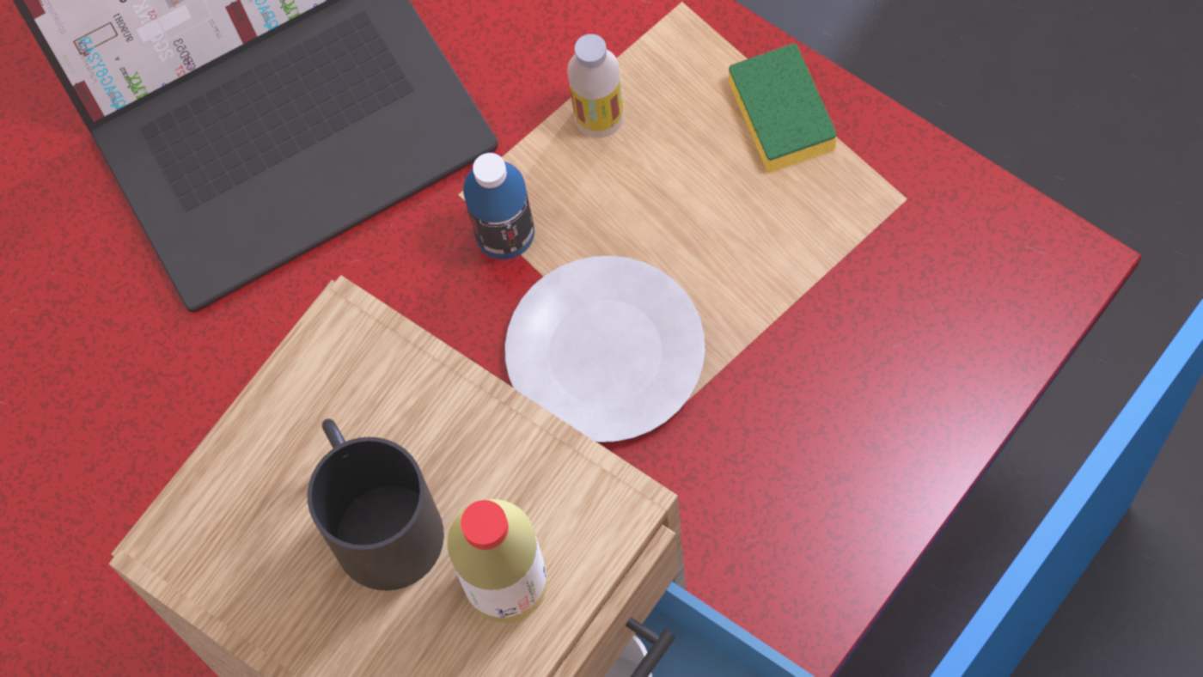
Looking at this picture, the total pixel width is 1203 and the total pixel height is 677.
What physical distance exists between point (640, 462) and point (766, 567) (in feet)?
0.517

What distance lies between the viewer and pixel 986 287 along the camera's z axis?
2121mm

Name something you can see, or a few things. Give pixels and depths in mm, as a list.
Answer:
- laptop (258, 121): 2224 mm
- sponge (782, 107): 2170 mm

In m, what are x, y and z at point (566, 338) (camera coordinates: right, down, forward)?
(-0.034, 0.000, 2.123)

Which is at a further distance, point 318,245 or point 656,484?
point 318,245

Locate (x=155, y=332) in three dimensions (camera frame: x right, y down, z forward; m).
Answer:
(-0.443, -0.006, 2.157)

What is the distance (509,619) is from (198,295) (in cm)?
76.1

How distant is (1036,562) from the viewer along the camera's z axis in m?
1.829

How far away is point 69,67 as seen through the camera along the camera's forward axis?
2172mm

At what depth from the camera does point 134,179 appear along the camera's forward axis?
2.209 meters

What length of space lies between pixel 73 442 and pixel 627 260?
0.570 m

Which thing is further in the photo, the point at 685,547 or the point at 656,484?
the point at 685,547

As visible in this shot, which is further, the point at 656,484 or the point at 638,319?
the point at 638,319

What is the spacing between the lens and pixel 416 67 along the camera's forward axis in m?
2.238

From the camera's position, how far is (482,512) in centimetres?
140.3

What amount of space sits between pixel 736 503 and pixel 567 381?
0.672 feet

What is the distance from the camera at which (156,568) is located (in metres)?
1.554

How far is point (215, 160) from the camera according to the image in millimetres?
2212
